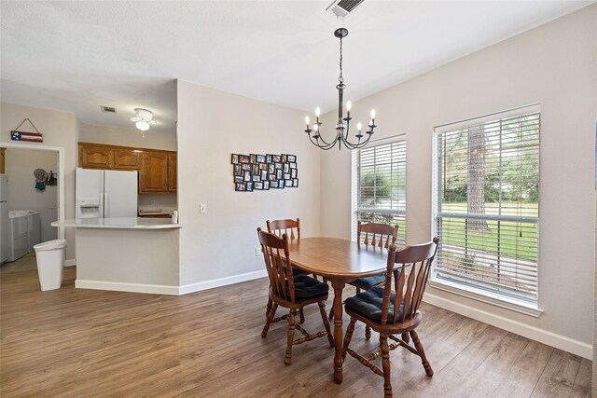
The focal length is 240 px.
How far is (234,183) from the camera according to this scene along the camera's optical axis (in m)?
3.56

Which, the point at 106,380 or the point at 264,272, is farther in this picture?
the point at 264,272

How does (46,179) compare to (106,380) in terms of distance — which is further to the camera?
(46,179)

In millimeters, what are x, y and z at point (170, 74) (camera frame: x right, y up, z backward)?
(-1575, 1535, -2947)

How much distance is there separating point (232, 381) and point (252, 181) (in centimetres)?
256

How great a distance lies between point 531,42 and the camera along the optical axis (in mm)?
2141

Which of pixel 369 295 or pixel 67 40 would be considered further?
pixel 67 40

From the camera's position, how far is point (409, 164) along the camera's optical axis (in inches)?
121

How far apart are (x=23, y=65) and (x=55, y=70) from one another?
28 cm

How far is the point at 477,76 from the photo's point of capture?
8.15 feet

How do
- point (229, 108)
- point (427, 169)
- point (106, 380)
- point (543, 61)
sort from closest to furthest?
point (106, 380)
point (543, 61)
point (427, 169)
point (229, 108)

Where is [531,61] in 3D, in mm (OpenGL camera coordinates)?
(2080, 1225, -2145)

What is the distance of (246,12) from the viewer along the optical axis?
195 cm

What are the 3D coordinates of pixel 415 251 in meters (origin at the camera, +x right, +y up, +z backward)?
(0.71, -0.32, -1.45)

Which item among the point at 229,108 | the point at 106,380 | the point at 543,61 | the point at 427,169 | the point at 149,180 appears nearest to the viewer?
the point at 106,380

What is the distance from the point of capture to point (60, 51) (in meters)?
2.47

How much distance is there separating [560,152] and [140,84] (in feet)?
15.1

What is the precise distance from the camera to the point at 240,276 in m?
3.61

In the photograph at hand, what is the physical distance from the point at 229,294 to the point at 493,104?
3.67 metres

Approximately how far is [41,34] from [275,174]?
286cm

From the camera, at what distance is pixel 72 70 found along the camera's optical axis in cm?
285

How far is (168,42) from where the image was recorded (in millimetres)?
2336

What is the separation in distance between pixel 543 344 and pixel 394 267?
1813mm
